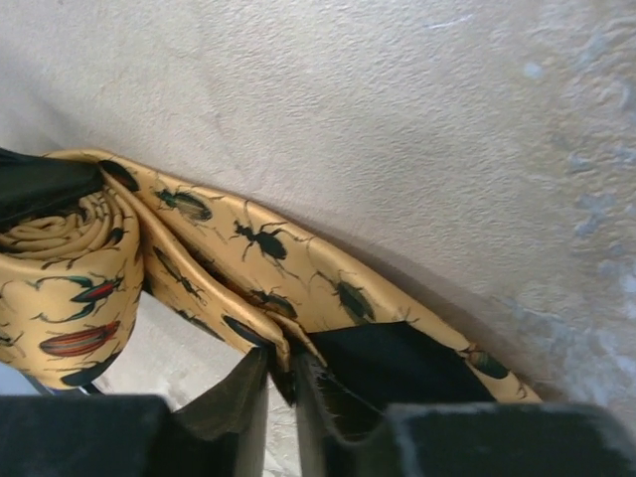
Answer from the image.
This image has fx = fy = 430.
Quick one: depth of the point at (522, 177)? Approximately 8.6 cm
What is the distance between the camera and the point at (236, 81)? Approximately 11.1 cm
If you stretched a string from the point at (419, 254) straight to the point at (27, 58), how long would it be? Approximately 16.2 cm
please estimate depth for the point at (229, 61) Approximately 10.9 cm
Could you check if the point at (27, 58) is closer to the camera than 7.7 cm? Nope
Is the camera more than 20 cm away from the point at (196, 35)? Nope
